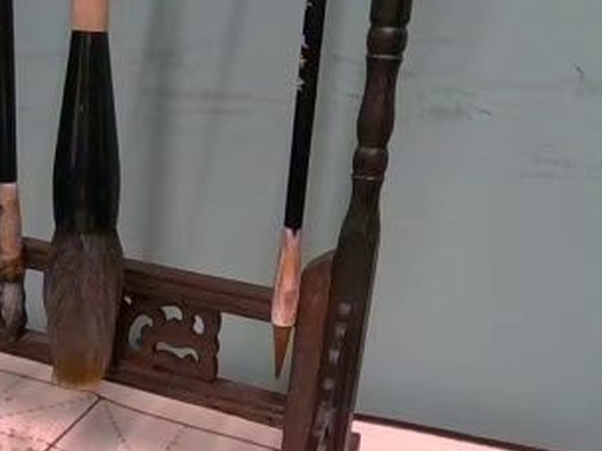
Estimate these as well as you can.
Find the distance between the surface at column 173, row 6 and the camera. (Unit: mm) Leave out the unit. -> 397
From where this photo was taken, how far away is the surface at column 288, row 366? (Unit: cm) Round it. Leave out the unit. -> 36
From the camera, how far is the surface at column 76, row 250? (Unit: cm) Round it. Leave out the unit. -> 29
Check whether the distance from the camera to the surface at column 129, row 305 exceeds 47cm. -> no
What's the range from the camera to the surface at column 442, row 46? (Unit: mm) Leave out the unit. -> 376
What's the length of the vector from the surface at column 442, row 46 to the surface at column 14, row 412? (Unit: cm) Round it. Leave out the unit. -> 28
